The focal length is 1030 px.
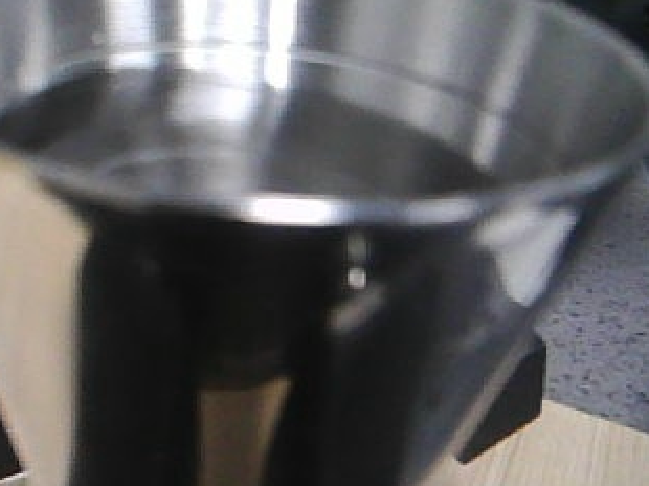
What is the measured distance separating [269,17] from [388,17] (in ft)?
0.039

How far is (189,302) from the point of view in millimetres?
55

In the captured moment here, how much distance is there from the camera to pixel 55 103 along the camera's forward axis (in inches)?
3.76

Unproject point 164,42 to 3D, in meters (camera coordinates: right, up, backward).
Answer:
(-0.016, 0.020, -0.103)

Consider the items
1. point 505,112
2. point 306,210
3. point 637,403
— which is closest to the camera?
point 306,210

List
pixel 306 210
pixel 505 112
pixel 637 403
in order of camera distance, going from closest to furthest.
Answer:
pixel 306 210, pixel 505 112, pixel 637 403

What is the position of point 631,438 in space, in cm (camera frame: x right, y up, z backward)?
(7.3, -4.7, -26.3)

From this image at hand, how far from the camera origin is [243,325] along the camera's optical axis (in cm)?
5.6

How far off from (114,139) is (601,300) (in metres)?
0.270

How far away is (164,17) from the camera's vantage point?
4.02 inches

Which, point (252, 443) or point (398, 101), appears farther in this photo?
point (398, 101)

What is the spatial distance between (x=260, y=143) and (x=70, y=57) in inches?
0.81

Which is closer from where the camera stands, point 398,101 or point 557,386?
point 398,101

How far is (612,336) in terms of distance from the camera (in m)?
0.327

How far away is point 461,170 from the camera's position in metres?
0.101

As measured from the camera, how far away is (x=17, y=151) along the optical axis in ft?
0.299

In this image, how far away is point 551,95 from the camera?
0.096m

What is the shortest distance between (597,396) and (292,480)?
0.248m

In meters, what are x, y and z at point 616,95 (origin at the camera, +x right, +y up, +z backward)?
(0.024, 0.012, -0.090)

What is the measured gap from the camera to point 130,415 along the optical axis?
0.061m

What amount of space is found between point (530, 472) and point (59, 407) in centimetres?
19.7

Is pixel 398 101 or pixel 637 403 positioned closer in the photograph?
pixel 398 101

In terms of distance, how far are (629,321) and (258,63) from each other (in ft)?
0.837
